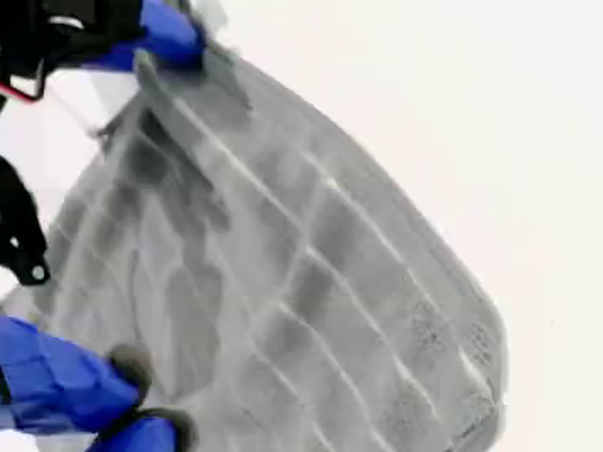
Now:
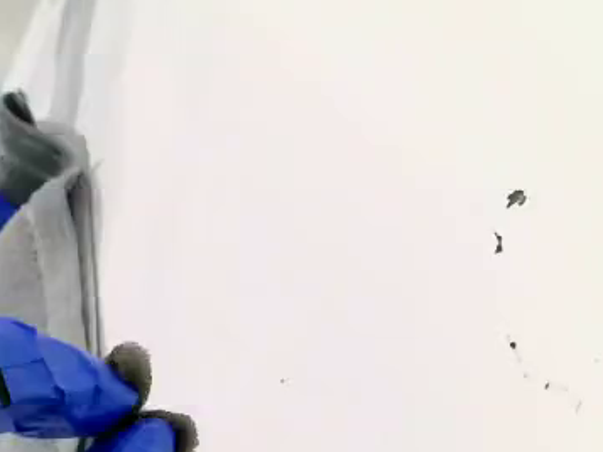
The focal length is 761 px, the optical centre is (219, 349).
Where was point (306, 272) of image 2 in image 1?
[558, 234]
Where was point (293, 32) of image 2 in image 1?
[461, 15]
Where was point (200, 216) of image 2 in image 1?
[395, 182]
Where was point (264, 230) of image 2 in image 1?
[491, 198]
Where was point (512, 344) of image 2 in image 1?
out of view
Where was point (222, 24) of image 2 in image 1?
out of view
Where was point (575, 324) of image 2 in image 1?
out of view
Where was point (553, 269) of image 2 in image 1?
out of view
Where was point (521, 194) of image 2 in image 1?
out of view
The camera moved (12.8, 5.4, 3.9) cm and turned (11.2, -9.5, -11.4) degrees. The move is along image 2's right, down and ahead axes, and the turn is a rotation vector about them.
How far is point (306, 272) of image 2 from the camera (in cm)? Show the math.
Match in image 1: (558, 234)
Lens distortion: small
Without the rotation = (558, 234) rotated by (-11.2, 9.5, 11.4) degrees = (724, 468)
Parallax in x = 724 - 306 = 418 px
Pixels from centre = 724 - 219 = 505 px
Depth = (focal length × move right - pixels from centre × move ahead) / parallax = (761 × 12.8 - 505 × 3.9) / 418 = (9740.8 - 1969.5) / 418 = 7771.3 / 418 = 18.6 cm
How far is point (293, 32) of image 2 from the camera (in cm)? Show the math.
Match in image 1: (461, 15)
Lens distortion: small
Without the rotation = (461, 15) rotated by (-11.2, 9.5, 11.4) degrees = (639, 228)
Parallax in x = 639 - 293 = 346 px
Pixels from centre = 639 - 219 = 420 px
Depth = (focal length × move right - pixels from centre × move ahead) / parallax = (761 × 12.8 - 420 × 3.9) / 346 = (9740.8 - 1638) / 346 = 8102.8 / 346 = 23.4 cm
